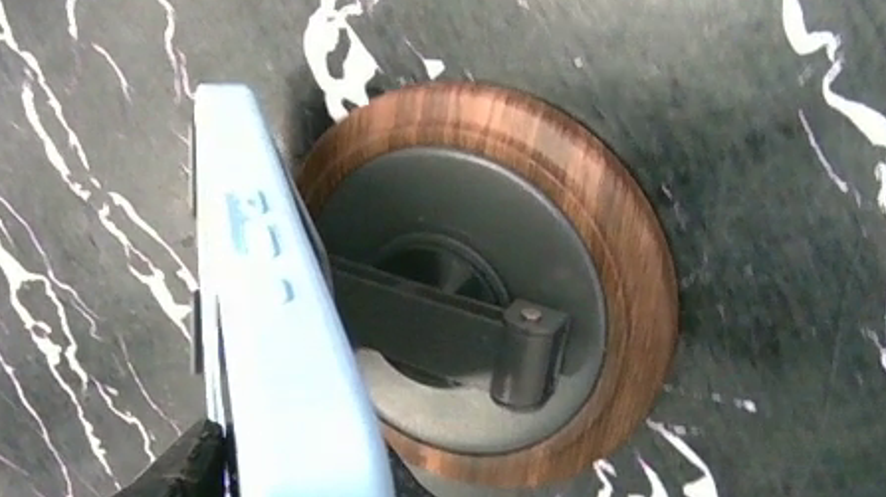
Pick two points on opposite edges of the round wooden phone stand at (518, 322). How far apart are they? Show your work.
Physical size ≈ 9.0 cm
Edges: (438, 81), (570, 476)
Size in pixels = √((570 − 438)² + (476 − 81)²) = 416 px
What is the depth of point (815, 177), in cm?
14.9
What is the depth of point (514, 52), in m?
0.169
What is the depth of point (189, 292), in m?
0.244
